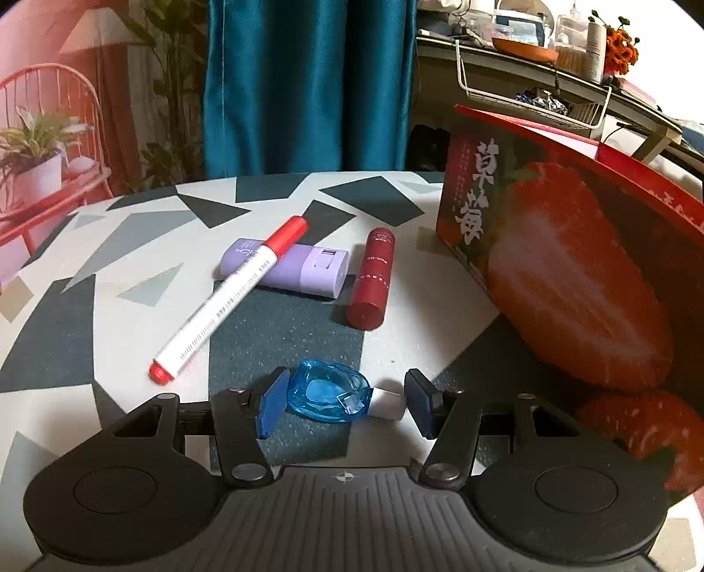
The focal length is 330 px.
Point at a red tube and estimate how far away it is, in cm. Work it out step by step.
Position in the image: (372, 280)
Edges: (357, 275), (390, 283)
Apparent span = √((390 - 357)² + (283 - 275)²) = 34 px
Actual span ≈ 2.3 cm
Distance = focal length × actual span / apparent span = 330 × 2.3 / 34 = 22.3 cm
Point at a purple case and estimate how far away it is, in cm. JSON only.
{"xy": [304, 271], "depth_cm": 21.9}
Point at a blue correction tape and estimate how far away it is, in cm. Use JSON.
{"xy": [328, 392], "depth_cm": 15.5}
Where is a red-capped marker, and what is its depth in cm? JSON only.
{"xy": [229, 299], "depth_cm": 19.4}
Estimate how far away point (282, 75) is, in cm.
37.4
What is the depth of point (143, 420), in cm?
7.6
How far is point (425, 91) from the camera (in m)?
1.023
